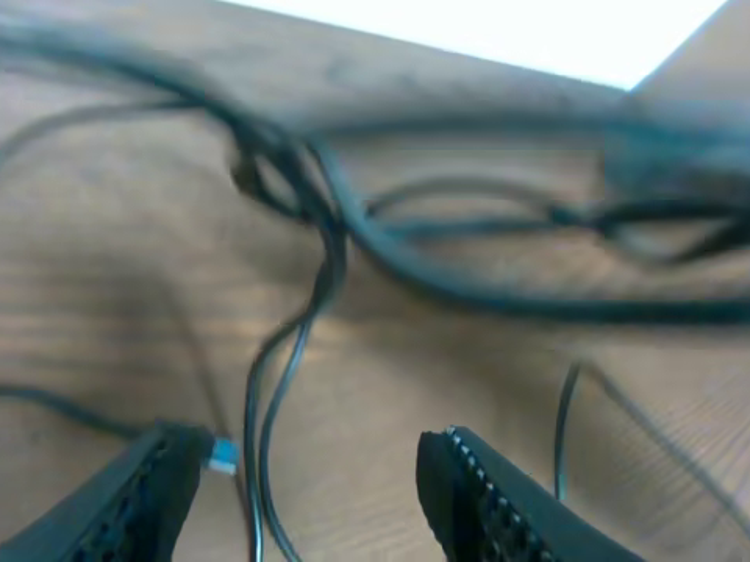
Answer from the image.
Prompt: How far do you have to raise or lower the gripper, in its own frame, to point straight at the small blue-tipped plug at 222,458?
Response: 0.111 m down

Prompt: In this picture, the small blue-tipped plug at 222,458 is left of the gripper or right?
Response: left

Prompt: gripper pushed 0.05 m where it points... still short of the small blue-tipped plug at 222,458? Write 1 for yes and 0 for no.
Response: 1

